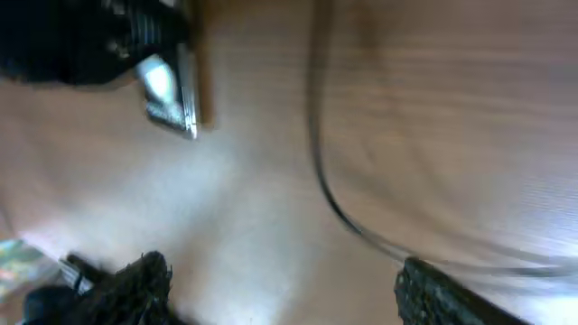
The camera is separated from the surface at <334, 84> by 18cm.
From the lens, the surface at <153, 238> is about 37cm away.
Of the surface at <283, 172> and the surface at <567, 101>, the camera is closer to the surface at <567, 101>.
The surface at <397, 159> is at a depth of 18cm.
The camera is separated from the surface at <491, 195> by 16cm.
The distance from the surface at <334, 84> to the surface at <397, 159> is 6cm.
